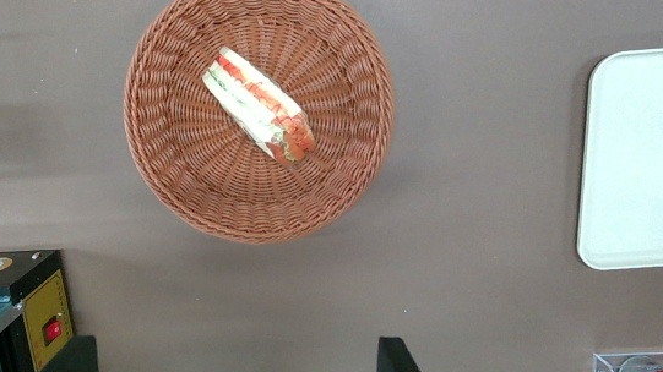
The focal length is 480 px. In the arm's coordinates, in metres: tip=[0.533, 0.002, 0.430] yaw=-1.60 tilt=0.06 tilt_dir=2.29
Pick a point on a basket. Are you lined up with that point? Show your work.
Basket: at (166, 154)
Going straight down, the gripper lands at: (279, 165)
Offset right in the image ≈ -0.133 m
Offset up in the image ≈ 0.014 m
Image right, in the arm's axes = (cos(yaw), sin(yaw)) = (cos(-1.60), sin(-1.60)) = (-0.029, -1.000)
Image up, in the arm's axes = (-sin(yaw), cos(yaw)) = (1.000, -0.029)
Move = offset right × image right + offset up × image up = -0.133 × (-0.029, -1.000) + 0.014 × (1.000, -0.029) = (0.018, 0.133) m
New position = tip + move = (0.533, 0.002) + (0.018, 0.133) = (0.551, 0.135) m
Length of the move = √(0.018² + 0.133²) = 0.134 m
Lined up (within 0.02 m)? 0.134 ≥ 0.02, so no
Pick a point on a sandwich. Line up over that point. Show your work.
Sandwich: at (257, 104)
Going straight down, the gripper lands at: (279, 165)
Offset right in the image ≈ -0.017 m
Offset up in the image ≈ 0.073 m
Image right, in the arm's axes = (cos(yaw), sin(yaw)) = (cos(-1.60), sin(-1.60)) = (-0.029, -1.000)
Image up, in the arm's axes = (-sin(yaw), cos(yaw)) = (1.000, -0.029)
Move = offset right × image right + offset up × image up = -0.017 × (-0.029, -1.000) + 0.073 × (1.000, -0.029) = (0.073, 0.015) m
New position = tip + move = (0.533, 0.002) + (0.073, 0.015) = (0.606, 0.017) m
Length of the move = √(0.073² + 0.015²) = 0.075 m
Lined up already (within 0.02 m)? 0.075 ≥ 0.02, so no
